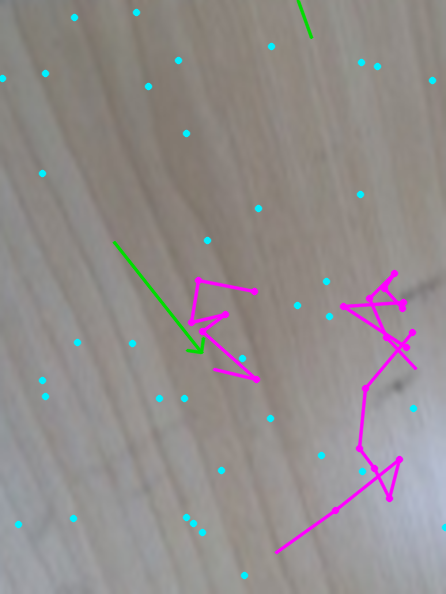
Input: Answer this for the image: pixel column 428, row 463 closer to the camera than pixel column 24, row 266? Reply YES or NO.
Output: NO
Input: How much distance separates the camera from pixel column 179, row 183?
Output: 175 millimetres
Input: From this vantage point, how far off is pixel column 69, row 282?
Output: 158 millimetres
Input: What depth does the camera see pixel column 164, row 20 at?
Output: 172 millimetres
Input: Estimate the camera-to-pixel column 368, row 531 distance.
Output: 212 millimetres
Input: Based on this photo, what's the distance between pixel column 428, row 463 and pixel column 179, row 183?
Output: 108 millimetres
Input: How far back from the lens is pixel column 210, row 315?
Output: 180 millimetres
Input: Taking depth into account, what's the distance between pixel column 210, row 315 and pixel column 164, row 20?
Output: 64 millimetres
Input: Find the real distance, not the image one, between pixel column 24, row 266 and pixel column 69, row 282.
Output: 10 millimetres
